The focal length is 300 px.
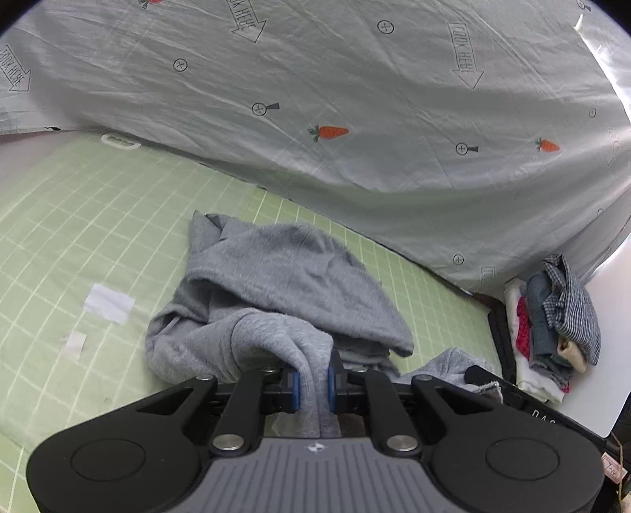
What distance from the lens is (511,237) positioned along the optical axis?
0.62m

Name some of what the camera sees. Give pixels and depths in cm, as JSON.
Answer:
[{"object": "green grid mat", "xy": [79, 221], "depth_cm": 30.4}, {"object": "grey zip hoodie", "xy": [284, 284], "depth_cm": 35.8}]

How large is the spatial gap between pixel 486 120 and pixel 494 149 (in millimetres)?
70

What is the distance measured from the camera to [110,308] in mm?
264

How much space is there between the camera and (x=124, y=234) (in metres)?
0.34

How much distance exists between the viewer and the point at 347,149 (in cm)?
53.7

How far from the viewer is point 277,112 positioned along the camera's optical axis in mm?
485

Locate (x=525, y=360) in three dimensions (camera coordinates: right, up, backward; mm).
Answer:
(518, -183, -572)

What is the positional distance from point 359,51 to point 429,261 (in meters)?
0.51

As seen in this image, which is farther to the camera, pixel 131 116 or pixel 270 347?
pixel 131 116

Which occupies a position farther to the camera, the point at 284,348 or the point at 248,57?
the point at 248,57

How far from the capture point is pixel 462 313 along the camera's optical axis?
0.68 meters

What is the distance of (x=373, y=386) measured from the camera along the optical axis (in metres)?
0.09

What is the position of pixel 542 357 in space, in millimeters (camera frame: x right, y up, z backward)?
(550, -171, -543)

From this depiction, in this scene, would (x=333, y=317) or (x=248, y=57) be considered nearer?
(x=333, y=317)

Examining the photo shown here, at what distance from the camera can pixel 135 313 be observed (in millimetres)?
279

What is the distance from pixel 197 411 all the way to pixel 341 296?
1.066 feet
